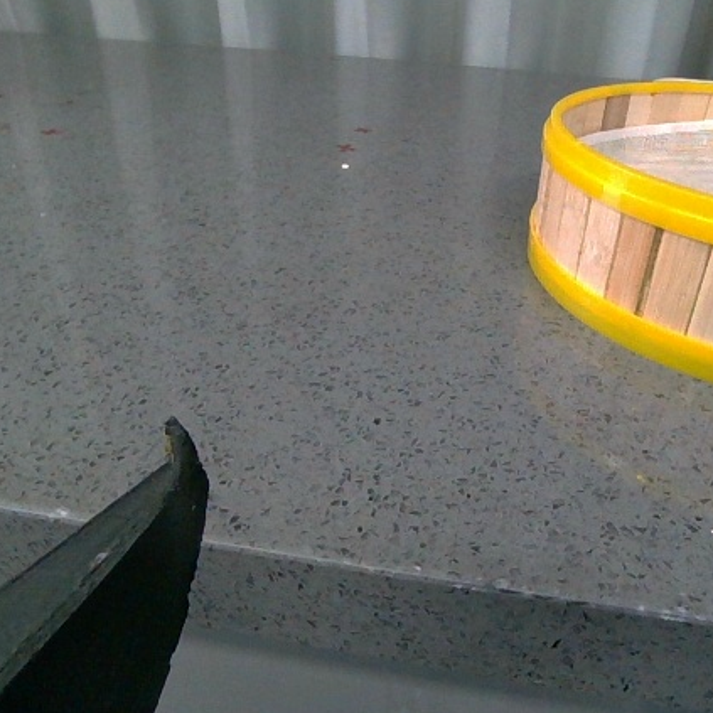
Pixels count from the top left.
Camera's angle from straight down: 56 degrees
